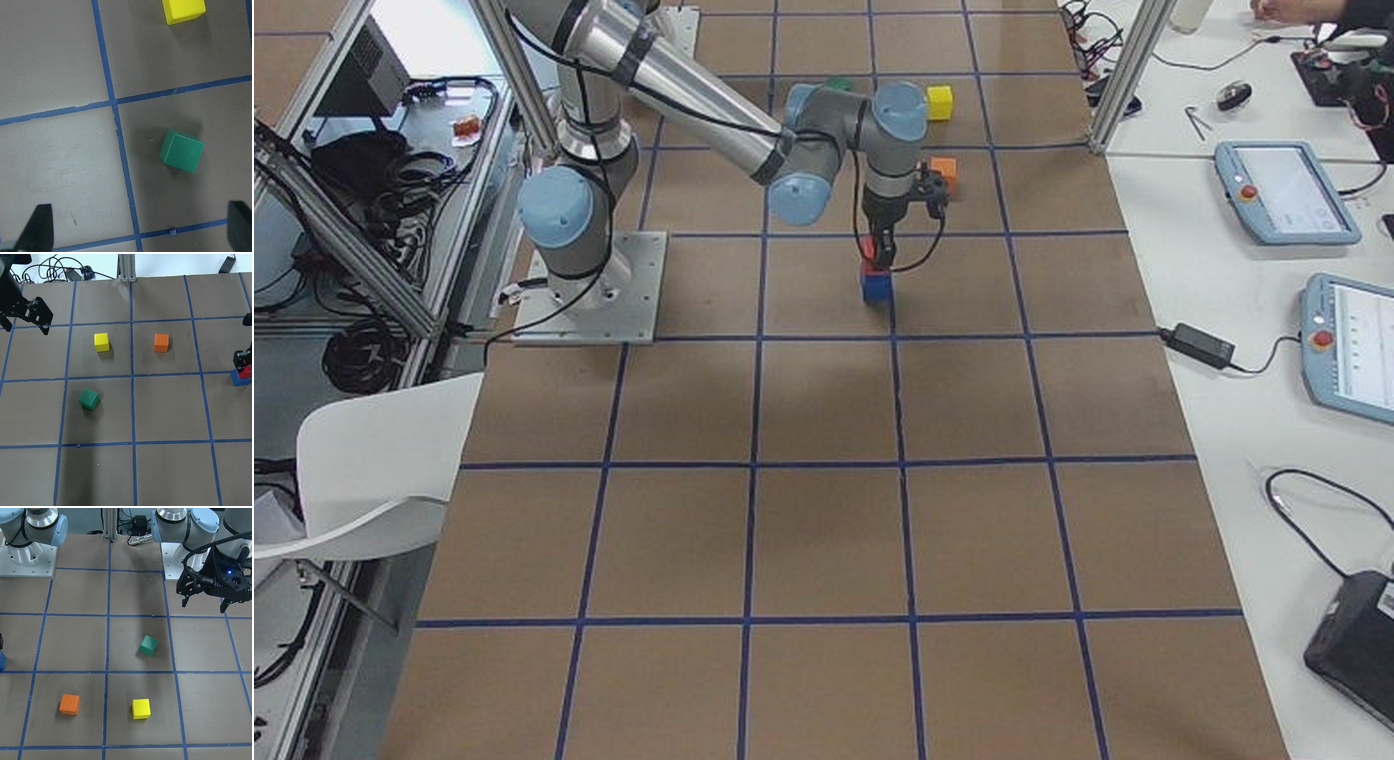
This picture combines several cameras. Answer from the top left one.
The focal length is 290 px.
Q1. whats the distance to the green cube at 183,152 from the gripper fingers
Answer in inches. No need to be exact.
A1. Distance is 11 in.

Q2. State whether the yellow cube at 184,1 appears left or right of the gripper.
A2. Right, no doubt.

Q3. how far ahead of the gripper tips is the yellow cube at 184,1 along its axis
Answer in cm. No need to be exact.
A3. The yellow cube at 184,1 is 27 cm ahead.

